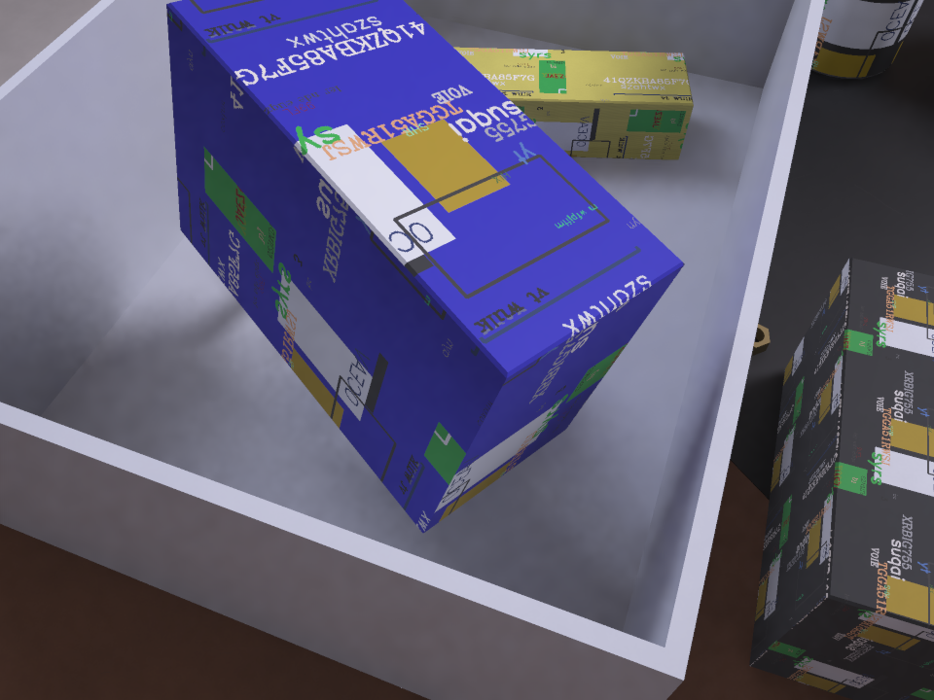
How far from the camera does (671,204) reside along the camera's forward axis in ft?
1.32

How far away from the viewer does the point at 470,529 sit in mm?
302

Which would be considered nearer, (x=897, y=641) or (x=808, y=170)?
(x=897, y=641)

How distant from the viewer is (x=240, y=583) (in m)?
0.24

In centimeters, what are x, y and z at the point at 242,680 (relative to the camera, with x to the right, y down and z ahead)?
(-7.8, 11.4, 27.4)

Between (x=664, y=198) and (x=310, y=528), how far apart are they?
0.29m

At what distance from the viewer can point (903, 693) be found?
9.86 inches

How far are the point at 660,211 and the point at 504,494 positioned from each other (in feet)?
0.58

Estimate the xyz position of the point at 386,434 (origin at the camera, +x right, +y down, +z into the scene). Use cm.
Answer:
(-2.4, 2.5, 23.3)

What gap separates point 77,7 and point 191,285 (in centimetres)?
160.1

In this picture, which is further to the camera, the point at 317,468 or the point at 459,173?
the point at 317,468

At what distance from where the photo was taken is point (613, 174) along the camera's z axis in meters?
0.42

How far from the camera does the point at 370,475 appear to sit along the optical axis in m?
0.32

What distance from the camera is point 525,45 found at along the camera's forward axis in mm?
485

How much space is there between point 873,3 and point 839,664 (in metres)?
0.35

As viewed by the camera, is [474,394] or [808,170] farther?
[808,170]

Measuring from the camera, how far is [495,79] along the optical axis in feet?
1.33
